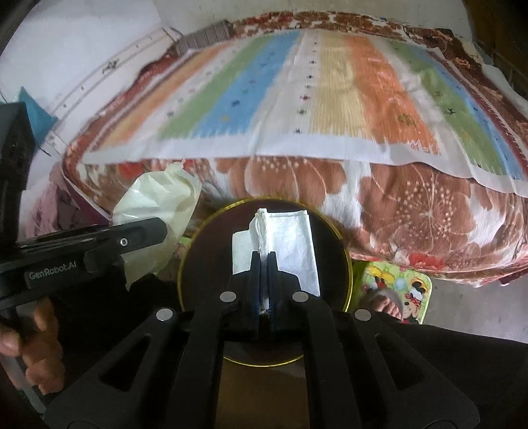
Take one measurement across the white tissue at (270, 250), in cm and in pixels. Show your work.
True size ≈ 5.9 cm
Edges: (231, 249), (314, 253)
Size in pixels = sqrt((314 - 231)^2 + (253 - 249)^2) = 83 px
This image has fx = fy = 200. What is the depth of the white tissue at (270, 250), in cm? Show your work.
Depth = focal length * true size / size in pixels = 200 * 5.9 / 83 = 14.2 cm
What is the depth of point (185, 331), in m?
0.06
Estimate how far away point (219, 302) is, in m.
0.07
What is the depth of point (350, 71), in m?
0.38
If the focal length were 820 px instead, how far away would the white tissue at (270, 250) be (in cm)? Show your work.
Depth = focal length * true size / size in pixels = 820 * 5.9 / 83 = 58.3 cm
